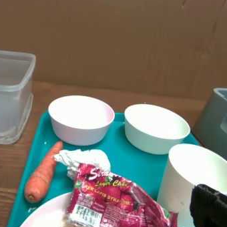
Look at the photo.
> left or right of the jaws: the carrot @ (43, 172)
Left
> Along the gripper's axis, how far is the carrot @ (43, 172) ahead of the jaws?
0.149 m
